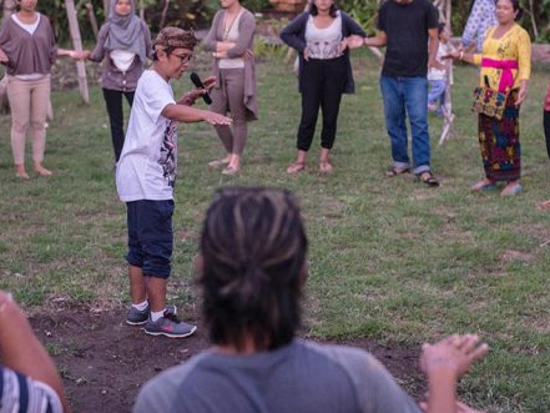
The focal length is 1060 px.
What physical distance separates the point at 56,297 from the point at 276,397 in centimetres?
488

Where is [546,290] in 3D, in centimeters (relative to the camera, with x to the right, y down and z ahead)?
(173, 53, 674)

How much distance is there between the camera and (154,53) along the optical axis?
566 centimetres

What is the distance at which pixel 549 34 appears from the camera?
1744 centimetres

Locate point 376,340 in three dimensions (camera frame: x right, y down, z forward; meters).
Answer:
(0.56, 0.74, 5.91)

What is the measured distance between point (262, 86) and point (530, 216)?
6636 millimetres

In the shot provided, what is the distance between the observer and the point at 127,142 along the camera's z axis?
570cm

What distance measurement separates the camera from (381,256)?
743 cm

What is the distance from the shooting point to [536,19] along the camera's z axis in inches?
695

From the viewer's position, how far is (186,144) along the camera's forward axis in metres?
11.3

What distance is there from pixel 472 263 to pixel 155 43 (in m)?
2.84

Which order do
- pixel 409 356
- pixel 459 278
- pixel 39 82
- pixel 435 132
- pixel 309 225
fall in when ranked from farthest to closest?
pixel 435 132 > pixel 39 82 > pixel 309 225 > pixel 459 278 > pixel 409 356

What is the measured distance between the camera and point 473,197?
9144 millimetres

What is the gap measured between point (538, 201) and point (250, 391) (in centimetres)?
740

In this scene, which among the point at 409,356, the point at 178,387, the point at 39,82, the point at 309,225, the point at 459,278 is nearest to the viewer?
the point at 178,387

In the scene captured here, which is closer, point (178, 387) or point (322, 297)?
point (178, 387)

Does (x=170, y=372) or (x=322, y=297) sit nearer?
(x=170, y=372)

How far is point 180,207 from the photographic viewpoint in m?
8.71

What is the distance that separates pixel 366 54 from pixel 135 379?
12145 millimetres

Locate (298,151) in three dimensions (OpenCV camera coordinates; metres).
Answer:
(0.23, -0.53, 10.23)

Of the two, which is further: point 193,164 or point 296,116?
point 296,116

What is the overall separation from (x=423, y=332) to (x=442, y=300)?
22.4 inches

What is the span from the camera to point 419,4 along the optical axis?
32.1 feet
